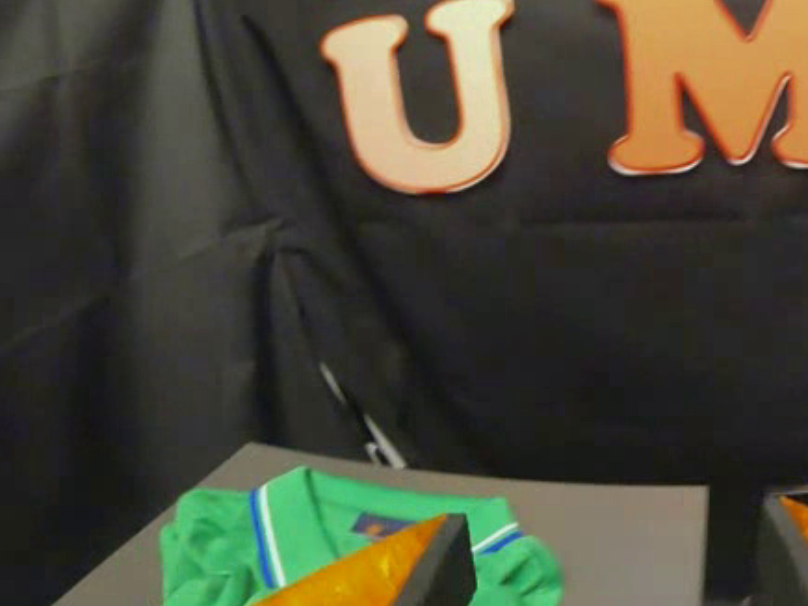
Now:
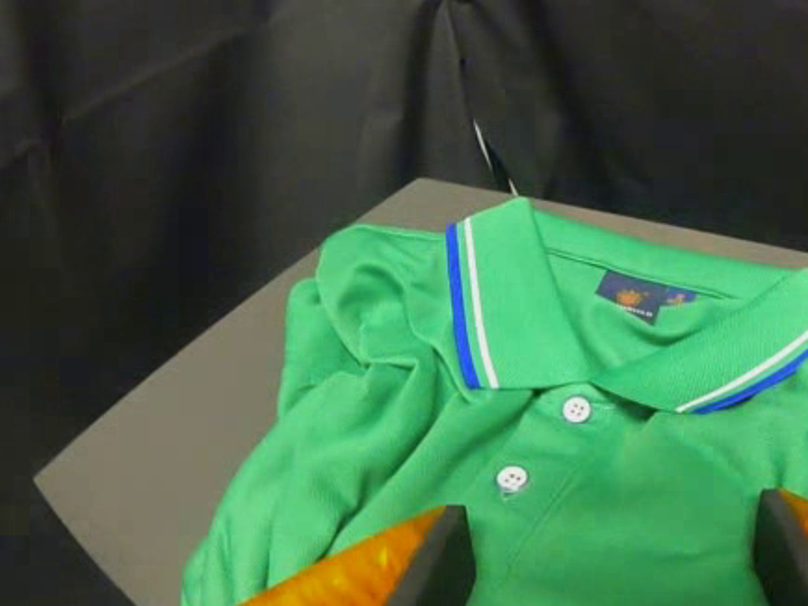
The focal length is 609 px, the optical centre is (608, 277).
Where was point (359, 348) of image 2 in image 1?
[205, 565]
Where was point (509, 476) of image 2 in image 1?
out of view
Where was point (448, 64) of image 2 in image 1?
[286, 308]
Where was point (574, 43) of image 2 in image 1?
[390, 282]
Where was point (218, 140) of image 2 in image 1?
[99, 389]
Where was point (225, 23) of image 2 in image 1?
[92, 283]
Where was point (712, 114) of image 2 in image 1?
[516, 333]
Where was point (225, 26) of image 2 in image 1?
[92, 287]
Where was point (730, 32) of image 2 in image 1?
[516, 259]
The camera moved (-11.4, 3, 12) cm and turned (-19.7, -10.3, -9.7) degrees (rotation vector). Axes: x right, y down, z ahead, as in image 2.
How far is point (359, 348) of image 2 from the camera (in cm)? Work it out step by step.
Match in image 1: (205, 565)
Lens distortion: too large to triangulate
Depth ≈ 21.5 cm
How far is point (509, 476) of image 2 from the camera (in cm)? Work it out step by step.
Match in image 1: out of view, so can't triangulate
Depth ≈ 16.9 cm
